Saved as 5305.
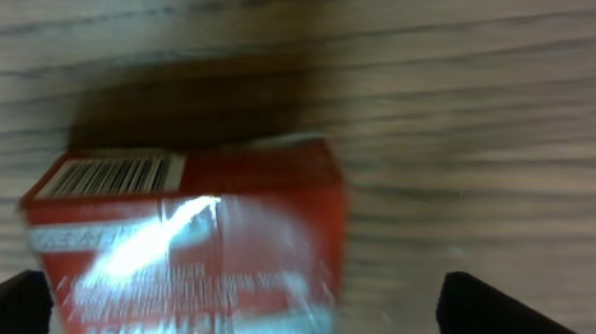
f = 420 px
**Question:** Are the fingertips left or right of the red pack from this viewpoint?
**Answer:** Right.

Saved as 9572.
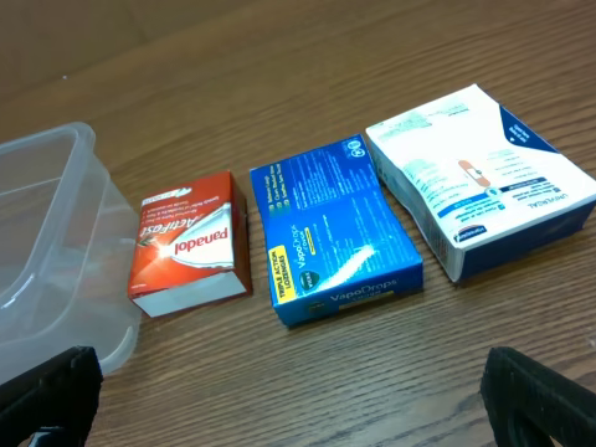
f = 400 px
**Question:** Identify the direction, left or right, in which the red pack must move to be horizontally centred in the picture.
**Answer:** Right.

